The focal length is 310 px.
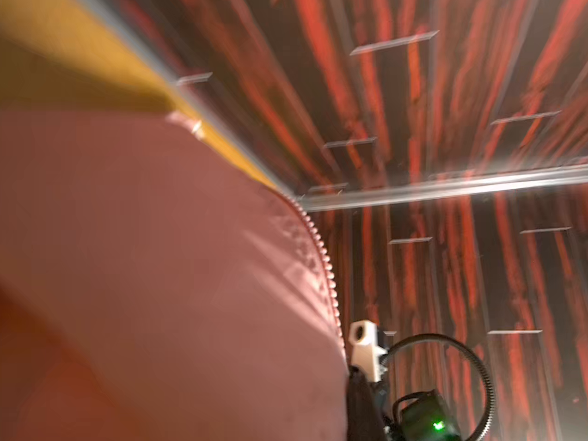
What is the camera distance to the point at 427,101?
1.635 feet

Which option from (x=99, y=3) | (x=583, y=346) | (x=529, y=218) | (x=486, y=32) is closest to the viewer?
(x=486, y=32)

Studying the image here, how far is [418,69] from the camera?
43.4 centimetres

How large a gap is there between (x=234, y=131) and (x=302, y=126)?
5.36 inches

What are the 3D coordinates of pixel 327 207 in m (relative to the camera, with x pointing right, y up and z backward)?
(0.110, 0.037, -0.934)

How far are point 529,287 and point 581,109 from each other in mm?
393

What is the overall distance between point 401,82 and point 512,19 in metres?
0.158

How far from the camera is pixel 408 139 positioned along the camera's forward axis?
2.016 feet

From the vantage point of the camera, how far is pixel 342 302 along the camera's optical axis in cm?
84.4

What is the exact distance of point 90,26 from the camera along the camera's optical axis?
0.380 m

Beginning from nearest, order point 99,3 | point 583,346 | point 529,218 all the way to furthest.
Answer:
1. point 99,3
2. point 583,346
3. point 529,218

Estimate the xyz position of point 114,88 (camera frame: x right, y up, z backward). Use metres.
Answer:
(-0.204, 0.144, -0.400)

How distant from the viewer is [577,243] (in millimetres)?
659

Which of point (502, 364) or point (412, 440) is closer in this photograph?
point (412, 440)

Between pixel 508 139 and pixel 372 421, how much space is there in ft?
2.318

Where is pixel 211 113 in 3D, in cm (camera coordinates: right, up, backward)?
(-14.0, 17.7, -57.8)

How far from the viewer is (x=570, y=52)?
37.6 centimetres

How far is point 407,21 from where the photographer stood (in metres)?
0.367

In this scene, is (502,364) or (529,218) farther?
(529,218)

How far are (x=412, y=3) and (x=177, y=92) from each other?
35.4cm

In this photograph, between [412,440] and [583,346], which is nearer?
[412,440]

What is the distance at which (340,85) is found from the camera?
0.484 m

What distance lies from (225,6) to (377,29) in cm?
18.8
